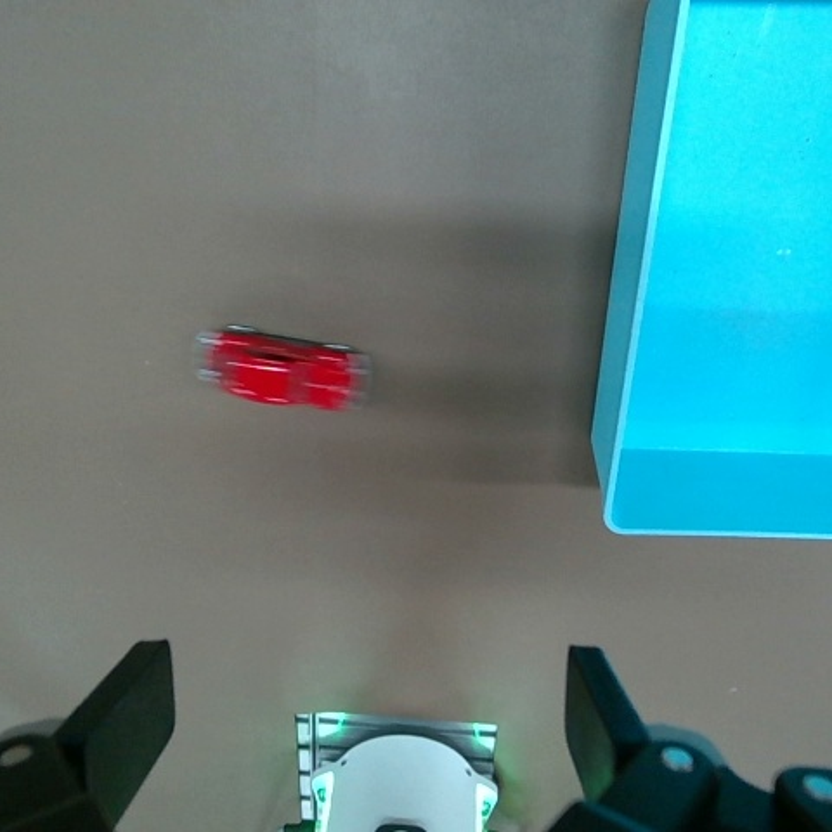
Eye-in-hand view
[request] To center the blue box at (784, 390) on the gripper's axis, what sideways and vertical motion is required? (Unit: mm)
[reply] right 282 mm, then up 42 mm
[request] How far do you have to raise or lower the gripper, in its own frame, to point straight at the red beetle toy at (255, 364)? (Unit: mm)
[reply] up 61 mm
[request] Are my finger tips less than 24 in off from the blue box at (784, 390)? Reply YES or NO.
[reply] YES
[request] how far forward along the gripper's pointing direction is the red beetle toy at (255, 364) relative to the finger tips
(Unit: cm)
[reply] 31.8 cm
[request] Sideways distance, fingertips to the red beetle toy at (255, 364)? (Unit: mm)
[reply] left 102 mm
